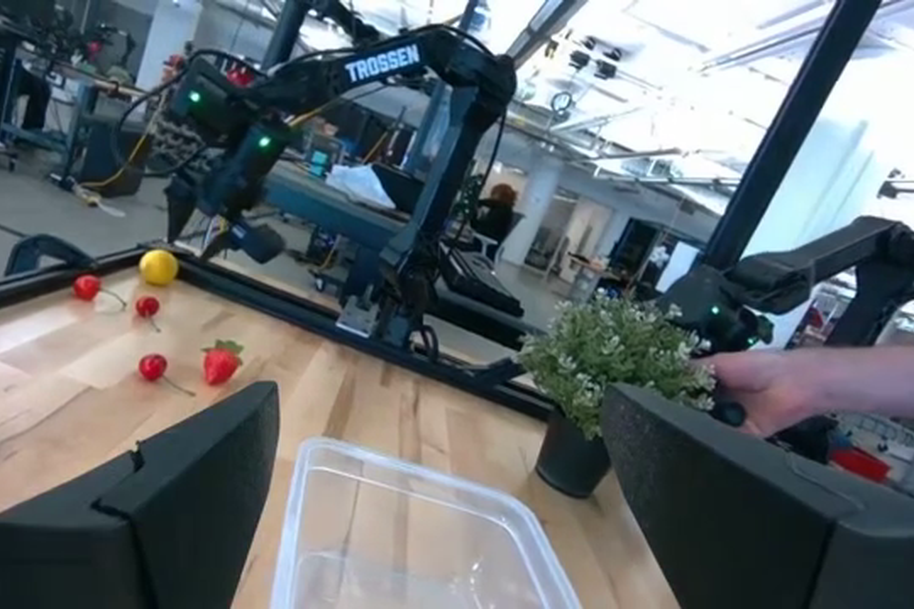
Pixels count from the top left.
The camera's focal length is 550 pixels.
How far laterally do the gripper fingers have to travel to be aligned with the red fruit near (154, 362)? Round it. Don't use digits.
twenty-three centimetres left
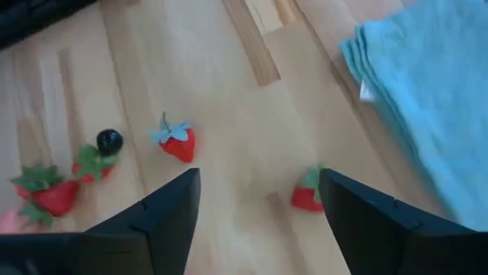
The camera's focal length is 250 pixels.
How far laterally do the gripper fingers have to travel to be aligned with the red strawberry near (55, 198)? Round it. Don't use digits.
nineteen centimetres left
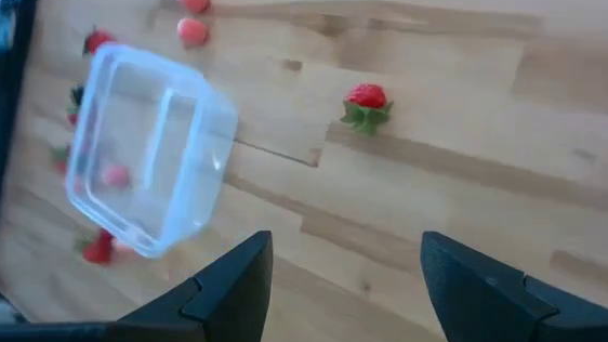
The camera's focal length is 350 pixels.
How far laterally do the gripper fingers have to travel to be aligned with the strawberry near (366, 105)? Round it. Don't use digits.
two centimetres right
